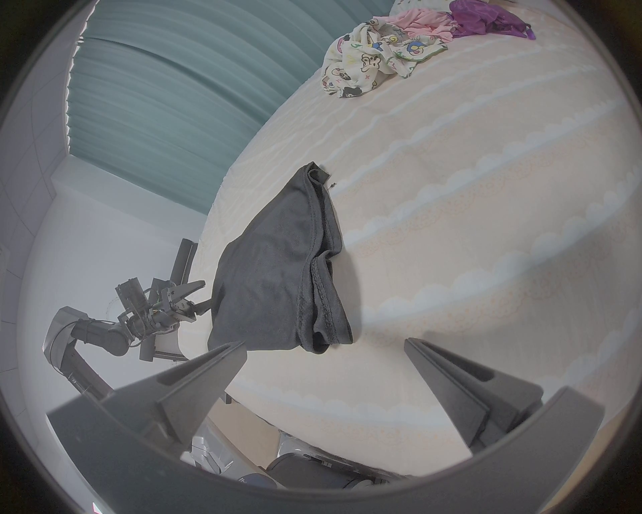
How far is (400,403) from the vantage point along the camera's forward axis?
89 mm

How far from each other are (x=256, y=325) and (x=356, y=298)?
0.464 ft

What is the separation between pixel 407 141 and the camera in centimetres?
15.2

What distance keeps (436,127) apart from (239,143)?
73.81 inches

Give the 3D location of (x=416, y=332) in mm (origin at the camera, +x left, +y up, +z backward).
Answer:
(-65, -51, -102)

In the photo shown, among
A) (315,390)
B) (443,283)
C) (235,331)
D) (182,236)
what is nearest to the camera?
(443,283)

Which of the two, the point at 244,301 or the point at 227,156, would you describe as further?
the point at 227,156

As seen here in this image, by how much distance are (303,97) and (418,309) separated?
0.830 m

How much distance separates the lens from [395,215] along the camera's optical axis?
0.464 feet

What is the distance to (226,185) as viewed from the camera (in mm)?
999

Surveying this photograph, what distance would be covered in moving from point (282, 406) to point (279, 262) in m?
0.170

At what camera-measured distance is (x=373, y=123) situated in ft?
0.655

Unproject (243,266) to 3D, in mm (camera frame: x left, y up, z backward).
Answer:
(132, -16, -284)

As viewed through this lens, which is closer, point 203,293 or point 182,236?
point 203,293

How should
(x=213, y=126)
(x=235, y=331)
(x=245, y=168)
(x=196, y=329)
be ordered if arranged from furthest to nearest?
(x=213, y=126), (x=245, y=168), (x=196, y=329), (x=235, y=331)

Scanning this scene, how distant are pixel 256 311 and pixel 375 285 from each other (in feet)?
0.523

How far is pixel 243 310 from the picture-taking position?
0.792 ft

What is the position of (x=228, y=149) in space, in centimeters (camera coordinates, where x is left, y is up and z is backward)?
(94.4, 110.9, -148.5)

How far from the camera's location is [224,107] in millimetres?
1079

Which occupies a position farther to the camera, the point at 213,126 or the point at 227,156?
the point at 227,156

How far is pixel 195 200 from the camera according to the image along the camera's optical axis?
2018mm

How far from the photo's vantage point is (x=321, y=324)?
13.1cm

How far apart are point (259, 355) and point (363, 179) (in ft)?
0.825
